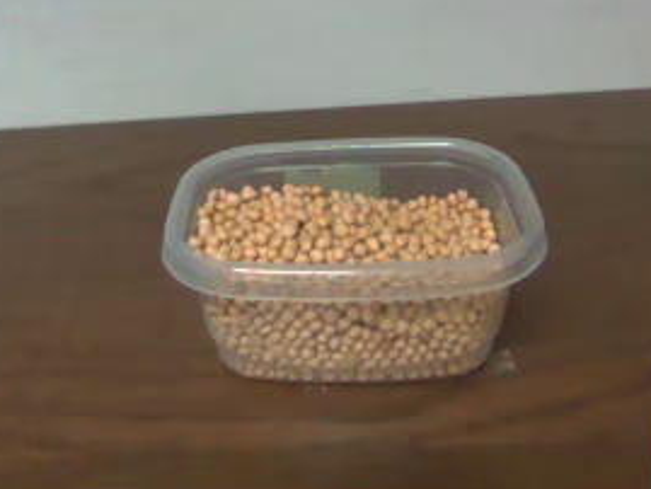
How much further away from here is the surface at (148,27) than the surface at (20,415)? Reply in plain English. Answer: It's 236 mm deeper.
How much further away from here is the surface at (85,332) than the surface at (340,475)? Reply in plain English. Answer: It's 78 mm deeper.
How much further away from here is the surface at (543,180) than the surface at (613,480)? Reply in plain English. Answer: It's 199 mm deeper.
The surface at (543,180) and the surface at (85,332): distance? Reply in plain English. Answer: Somewhere around 295 mm.
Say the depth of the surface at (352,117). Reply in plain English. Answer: It's about 600 mm away.
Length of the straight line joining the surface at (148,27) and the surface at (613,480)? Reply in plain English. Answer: That's roughly 441 mm.
